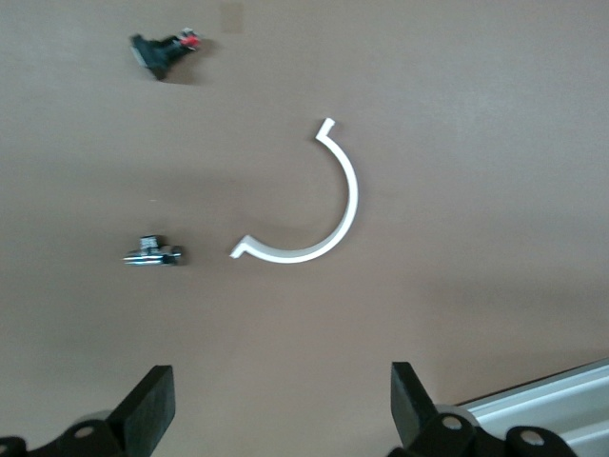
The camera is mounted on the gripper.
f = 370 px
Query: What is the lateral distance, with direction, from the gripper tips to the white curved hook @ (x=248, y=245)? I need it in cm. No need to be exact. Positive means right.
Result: -6
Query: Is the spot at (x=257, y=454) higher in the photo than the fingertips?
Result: no
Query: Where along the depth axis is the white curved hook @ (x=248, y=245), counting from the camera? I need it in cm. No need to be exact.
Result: 44
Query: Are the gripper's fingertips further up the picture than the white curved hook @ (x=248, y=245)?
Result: no
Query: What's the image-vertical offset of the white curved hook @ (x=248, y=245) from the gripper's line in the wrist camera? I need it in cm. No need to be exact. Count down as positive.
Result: -2
